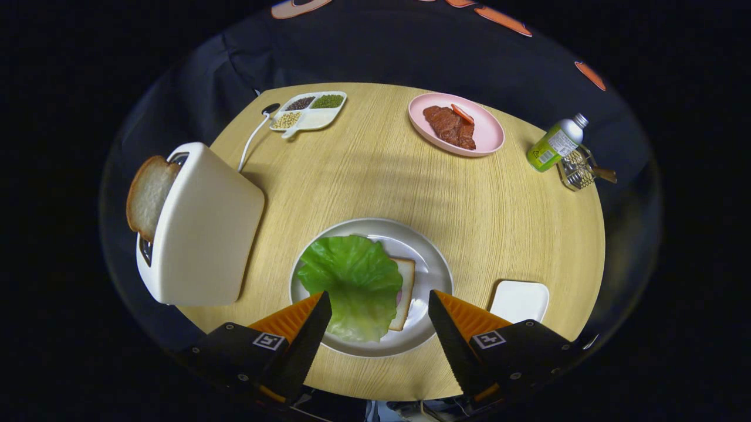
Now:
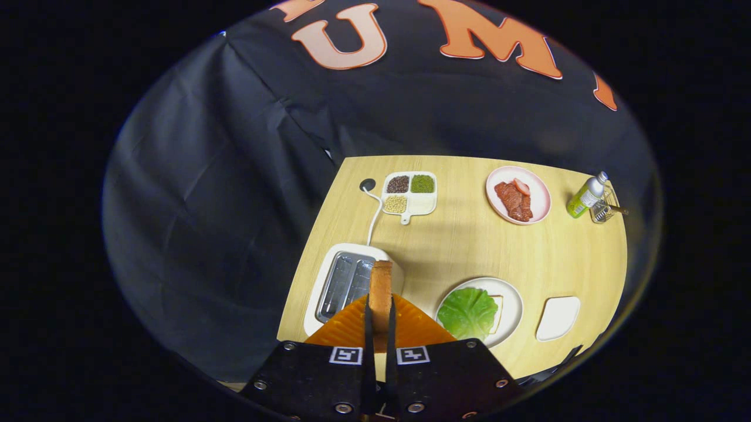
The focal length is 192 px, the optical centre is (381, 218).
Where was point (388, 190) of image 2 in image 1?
[287, 109]
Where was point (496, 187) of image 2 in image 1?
[425, 110]
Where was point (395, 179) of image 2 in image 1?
[300, 100]
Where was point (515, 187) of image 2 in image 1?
[451, 110]
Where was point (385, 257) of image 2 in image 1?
[203, 155]
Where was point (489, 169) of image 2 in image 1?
[419, 94]
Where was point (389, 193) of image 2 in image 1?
[285, 111]
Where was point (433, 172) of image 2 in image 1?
[347, 92]
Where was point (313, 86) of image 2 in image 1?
[260, 31]
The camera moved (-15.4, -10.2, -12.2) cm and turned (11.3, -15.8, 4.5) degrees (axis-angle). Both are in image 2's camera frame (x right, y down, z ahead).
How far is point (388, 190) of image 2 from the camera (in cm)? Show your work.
In image 1: (287, 109)
Lens distortion: too large to triangulate
Depth ≈ 55.9 cm
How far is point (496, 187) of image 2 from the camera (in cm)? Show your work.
In image 1: (425, 110)
Lens distortion: too large to triangulate
Depth ≈ 46.4 cm
